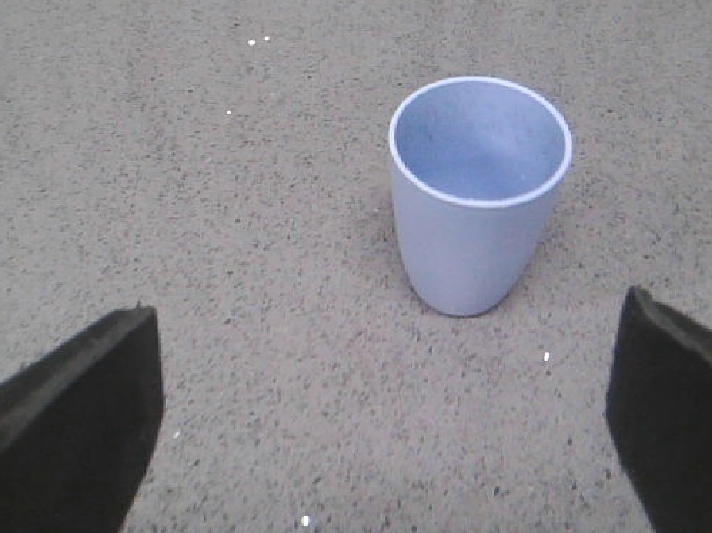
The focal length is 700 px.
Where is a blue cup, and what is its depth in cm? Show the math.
Position in the image: (478, 144)
Edges: (480, 77), (480, 312)
Span in pixels = 312 - 77 = 235 px
True span ≈ 11.7 cm
Distance = focal length × true span / span in pixels = 700 × 11.7 / 235 = 34.9 cm
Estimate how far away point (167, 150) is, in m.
0.44
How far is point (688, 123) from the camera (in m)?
0.46
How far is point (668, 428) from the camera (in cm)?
9.0
